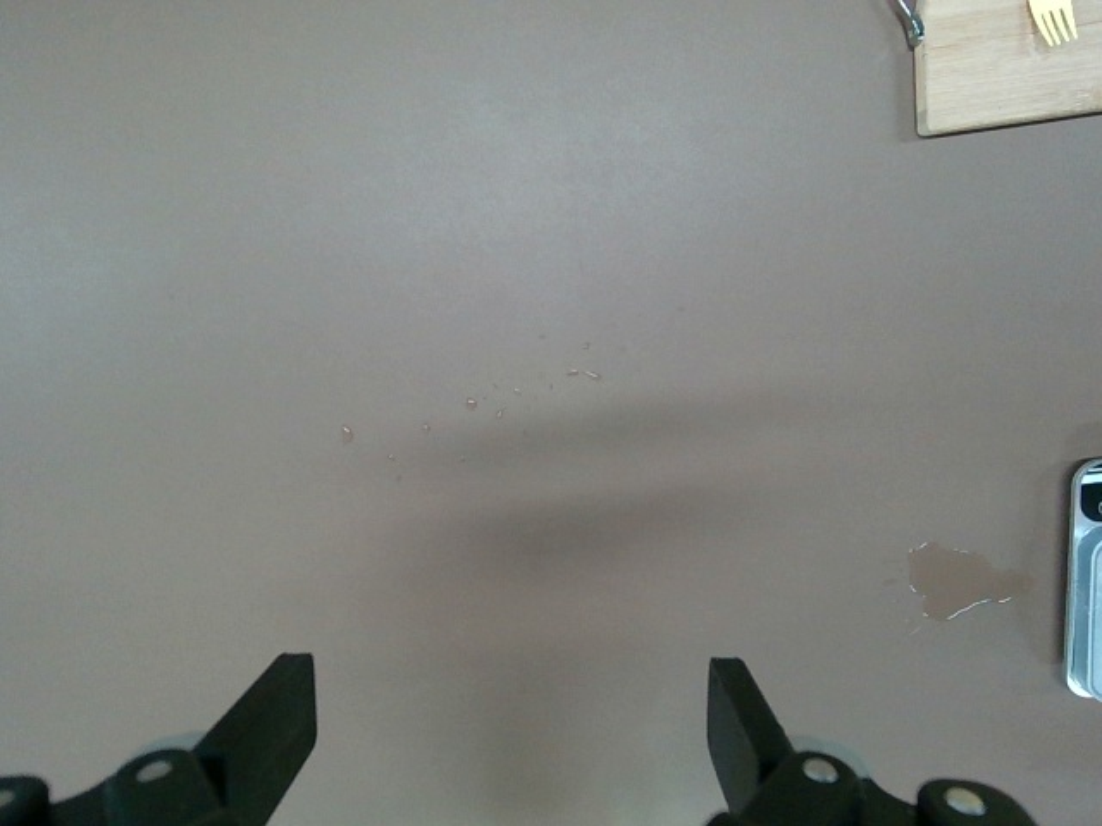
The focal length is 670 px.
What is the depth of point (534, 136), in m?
0.49
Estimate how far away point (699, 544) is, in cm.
55.3
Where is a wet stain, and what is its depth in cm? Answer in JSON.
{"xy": [954, 580], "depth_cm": 55.3}
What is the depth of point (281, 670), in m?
0.14
